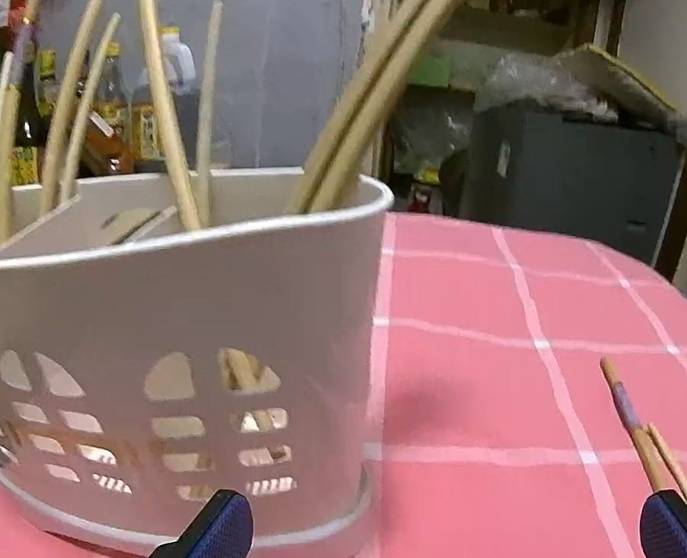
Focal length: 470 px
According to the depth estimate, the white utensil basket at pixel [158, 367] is 11 cm from the camera.
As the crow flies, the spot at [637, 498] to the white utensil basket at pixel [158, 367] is 20 cm.
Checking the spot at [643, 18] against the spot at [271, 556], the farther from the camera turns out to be the spot at [643, 18].
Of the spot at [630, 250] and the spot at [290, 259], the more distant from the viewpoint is the spot at [630, 250].
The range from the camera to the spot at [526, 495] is 17 cm.
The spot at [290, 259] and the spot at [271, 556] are 11 cm apart.
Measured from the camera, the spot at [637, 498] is 16 cm away.
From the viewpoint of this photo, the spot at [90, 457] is 13 cm away.
